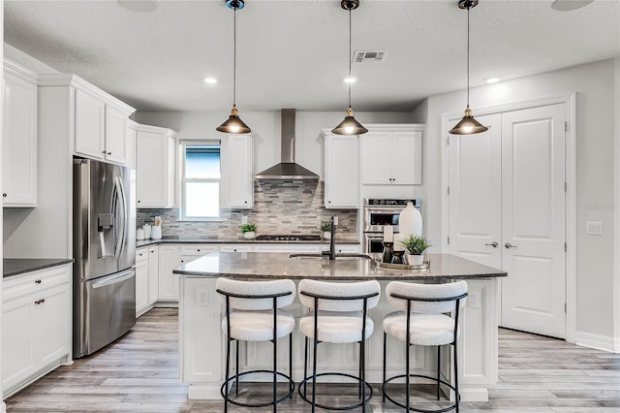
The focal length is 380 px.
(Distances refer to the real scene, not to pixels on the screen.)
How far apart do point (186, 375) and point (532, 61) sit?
13.6ft

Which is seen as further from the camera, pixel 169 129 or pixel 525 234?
pixel 169 129

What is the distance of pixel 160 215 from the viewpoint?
5.59 meters

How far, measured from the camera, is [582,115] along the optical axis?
12.2ft

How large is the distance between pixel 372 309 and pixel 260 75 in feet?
8.91

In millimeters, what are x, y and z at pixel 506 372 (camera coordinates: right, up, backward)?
(1594, -1350, -3059)

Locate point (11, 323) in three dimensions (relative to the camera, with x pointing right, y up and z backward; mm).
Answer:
(-2040, -797, -2570)

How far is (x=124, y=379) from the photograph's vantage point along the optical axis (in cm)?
294

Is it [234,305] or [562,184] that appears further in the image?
[562,184]

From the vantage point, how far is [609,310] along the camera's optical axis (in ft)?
11.7

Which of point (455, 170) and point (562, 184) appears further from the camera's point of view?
point (455, 170)

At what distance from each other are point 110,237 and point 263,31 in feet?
7.66

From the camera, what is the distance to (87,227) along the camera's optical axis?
326 centimetres

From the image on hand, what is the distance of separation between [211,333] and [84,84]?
2.46 metres

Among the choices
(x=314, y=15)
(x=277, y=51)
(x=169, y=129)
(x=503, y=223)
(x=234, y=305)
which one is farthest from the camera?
(x=169, y=129)

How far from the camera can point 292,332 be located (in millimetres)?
2523

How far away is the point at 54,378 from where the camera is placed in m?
2.96

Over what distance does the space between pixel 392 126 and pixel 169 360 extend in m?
3.78

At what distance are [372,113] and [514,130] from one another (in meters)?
2.05

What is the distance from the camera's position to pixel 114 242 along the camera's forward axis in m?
3.62

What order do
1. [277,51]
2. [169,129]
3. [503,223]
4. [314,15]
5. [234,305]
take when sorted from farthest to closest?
[169,129] > [503,223] > [277,51] > [314,15] > [234,305]

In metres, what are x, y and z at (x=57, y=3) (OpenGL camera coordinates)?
(-1.79, 1.44, -2.66)

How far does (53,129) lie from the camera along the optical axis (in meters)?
3.20
